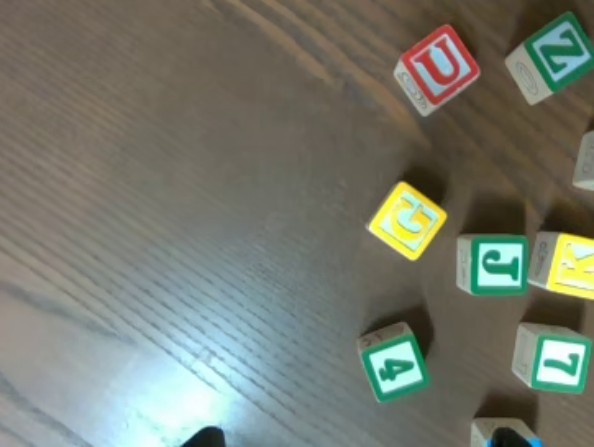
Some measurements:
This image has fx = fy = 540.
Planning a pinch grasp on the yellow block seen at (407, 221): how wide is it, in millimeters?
30 mm.

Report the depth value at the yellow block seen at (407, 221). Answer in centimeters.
26.8 cm.

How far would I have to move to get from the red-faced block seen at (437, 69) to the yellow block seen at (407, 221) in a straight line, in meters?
0.075 m.

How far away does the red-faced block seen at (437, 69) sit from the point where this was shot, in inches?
10.3 in.

